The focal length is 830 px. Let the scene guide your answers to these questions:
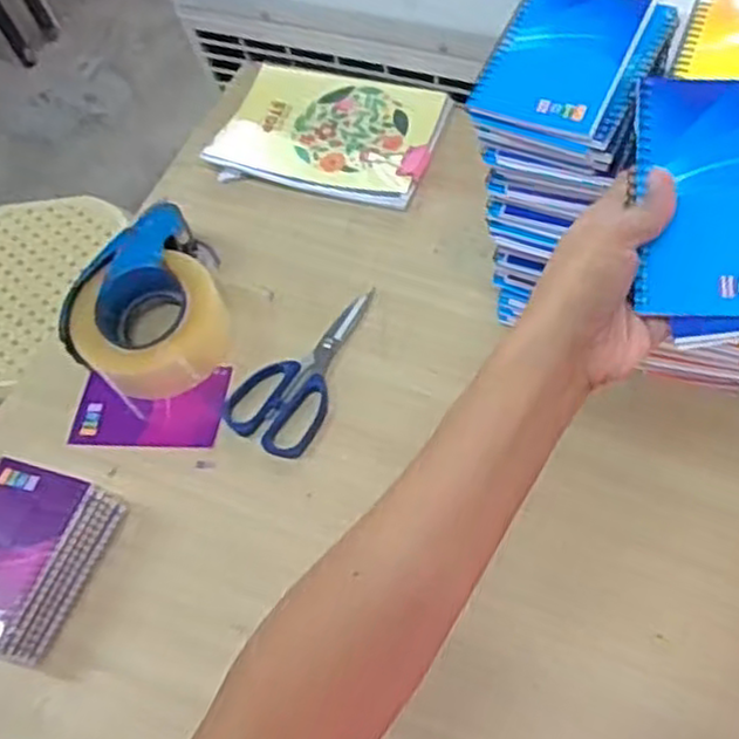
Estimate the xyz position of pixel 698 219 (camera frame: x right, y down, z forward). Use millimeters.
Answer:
(172, -78, 415)

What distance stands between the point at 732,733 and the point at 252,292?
0.583 meters

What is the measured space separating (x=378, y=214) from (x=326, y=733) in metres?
0.592

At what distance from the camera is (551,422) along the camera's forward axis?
15.55 inches

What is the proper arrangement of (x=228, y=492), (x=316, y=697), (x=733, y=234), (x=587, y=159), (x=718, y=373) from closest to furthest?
(x=316, y=697) < (x=733, y=234) < (x=587, y=159) < (x=718, y=373) < (x=228, y=492)

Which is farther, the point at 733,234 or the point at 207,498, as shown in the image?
the point at 207,498

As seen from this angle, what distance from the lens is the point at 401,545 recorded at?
381 millimetres

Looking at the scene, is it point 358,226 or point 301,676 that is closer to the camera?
point 301,676

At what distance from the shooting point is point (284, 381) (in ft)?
2.562

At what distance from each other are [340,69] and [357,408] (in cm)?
45.3

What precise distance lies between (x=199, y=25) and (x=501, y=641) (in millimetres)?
803

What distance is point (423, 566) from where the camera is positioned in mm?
382

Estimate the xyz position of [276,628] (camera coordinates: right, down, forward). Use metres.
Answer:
(-0.039, 0.116, 0.380)

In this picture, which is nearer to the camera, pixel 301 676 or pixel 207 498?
pixel 301 676

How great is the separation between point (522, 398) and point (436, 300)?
0.425 meters

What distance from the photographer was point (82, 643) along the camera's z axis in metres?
0.700

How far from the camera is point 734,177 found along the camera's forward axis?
1.363 feet

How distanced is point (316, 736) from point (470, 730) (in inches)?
11.59

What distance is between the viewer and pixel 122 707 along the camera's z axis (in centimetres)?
68.1

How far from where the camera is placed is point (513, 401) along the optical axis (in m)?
0.385

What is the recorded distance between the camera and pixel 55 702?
67.9 cm

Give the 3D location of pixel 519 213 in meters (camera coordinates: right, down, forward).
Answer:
(0.115, -0.118, 0.617)

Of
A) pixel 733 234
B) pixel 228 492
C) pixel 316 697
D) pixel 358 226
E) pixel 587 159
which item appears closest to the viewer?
pixel 316 697
